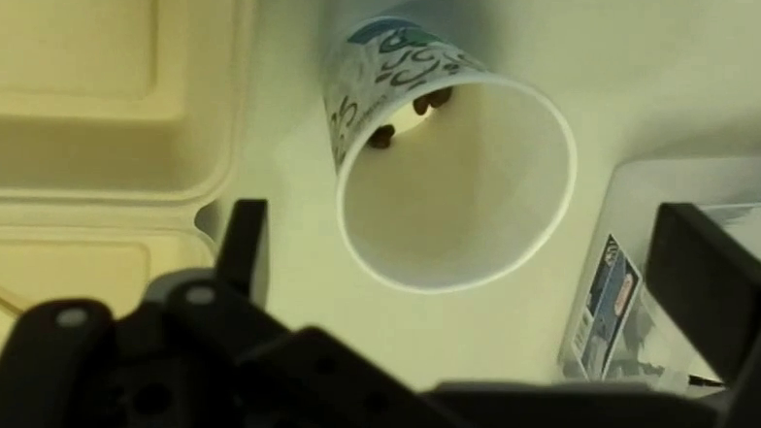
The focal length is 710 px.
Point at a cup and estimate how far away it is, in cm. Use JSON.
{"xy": [454, 151], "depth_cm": 32.5}
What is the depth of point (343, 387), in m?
0.086
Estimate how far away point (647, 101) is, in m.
0.379
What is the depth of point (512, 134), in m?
0.285
